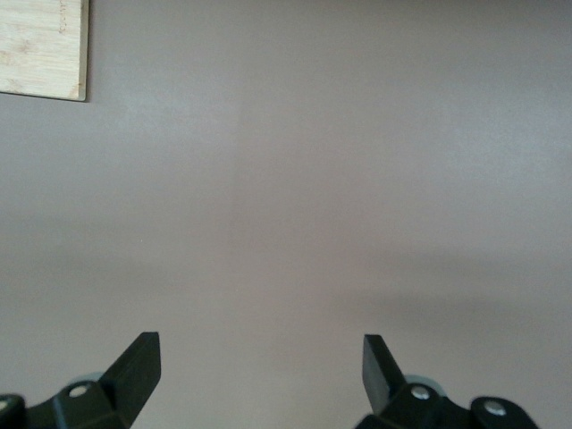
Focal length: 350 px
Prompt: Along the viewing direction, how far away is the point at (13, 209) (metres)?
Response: Approximately 0.557 m.

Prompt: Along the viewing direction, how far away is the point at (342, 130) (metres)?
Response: Approximately 0.511 m.

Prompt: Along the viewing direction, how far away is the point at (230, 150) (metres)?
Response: Approximately 0.524 m.

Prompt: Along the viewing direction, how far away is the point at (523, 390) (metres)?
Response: Approximately 0.555 m.

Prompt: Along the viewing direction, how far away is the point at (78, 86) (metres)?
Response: Approximately 0.516 m.

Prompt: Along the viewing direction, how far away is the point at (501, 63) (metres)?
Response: Approximately 0.485 m.

